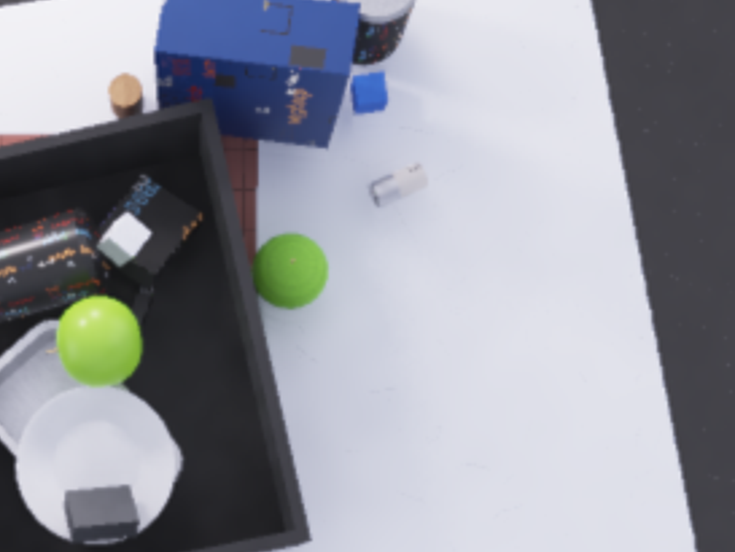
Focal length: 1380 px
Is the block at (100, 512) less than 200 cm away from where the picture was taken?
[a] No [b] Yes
b
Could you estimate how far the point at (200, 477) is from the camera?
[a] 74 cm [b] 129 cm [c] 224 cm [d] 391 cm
b
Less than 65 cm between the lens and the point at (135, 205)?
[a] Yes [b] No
b
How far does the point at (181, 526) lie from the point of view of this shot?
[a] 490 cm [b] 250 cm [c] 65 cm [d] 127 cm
d
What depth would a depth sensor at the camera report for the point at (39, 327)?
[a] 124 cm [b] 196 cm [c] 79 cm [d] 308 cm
a
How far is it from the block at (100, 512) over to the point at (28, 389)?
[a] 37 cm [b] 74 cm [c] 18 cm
c
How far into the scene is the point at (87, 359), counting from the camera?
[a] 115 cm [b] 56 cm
a
